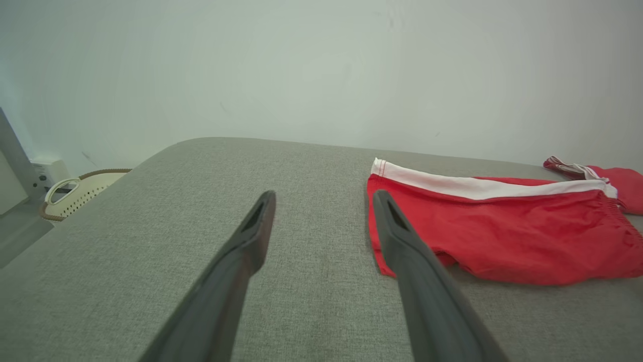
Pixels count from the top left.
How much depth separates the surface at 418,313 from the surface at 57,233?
193 mm

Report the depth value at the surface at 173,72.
562 mm

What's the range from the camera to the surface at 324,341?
180 mm

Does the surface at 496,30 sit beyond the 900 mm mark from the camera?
no

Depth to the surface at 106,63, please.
553 mm

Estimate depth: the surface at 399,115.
596 mm

